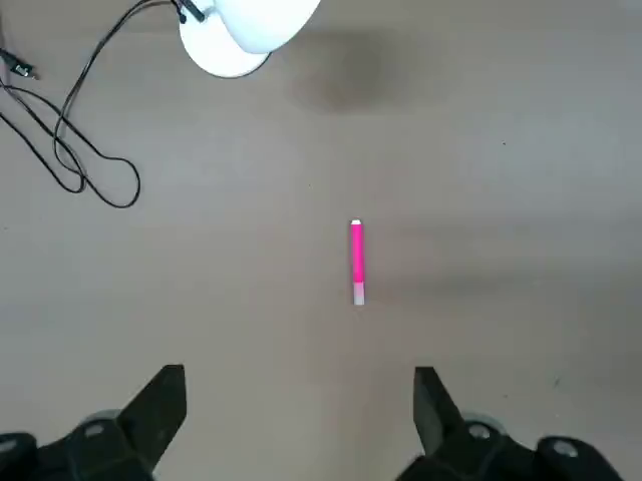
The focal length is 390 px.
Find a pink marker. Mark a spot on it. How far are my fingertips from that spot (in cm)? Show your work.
Where the fingertips would meet: at (302, 372), depth ≈ 15.6 cm
Pink marker: at (355, 227), depth ≈ 59.8 cm
Ahead = object depth − fingertip depth = 59.8 − 15.6 = 44.2 cm
Right of the fingertips ≈ 5.8 cm
Down from the fingertips ≈ -7.8 cm
Distance = √(ahead² + right² + down²) = √(44.2² + 5.8² + (-7.8)²) = 45.3 cm
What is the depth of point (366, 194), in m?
0.598
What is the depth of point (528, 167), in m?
0.589
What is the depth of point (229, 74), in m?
0.573
